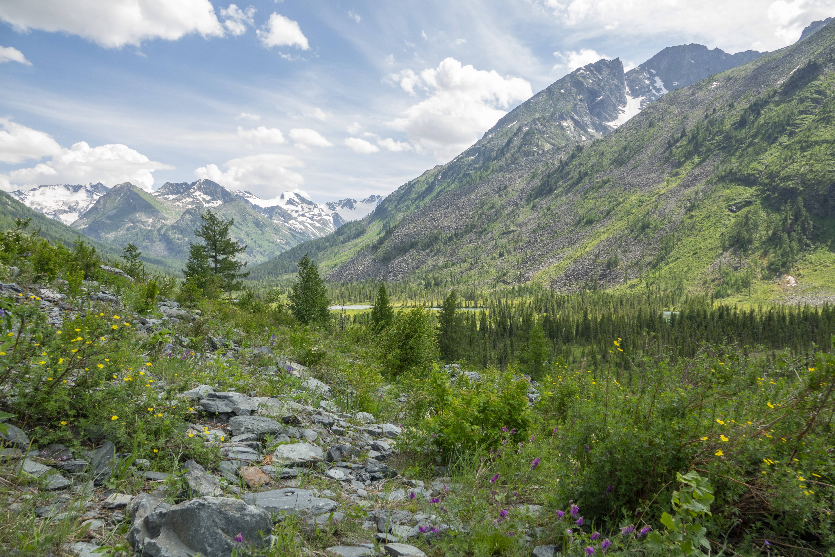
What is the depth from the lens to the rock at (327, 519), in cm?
383.8
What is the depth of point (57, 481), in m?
3.387
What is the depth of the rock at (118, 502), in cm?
339.8
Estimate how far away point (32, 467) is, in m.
3.467
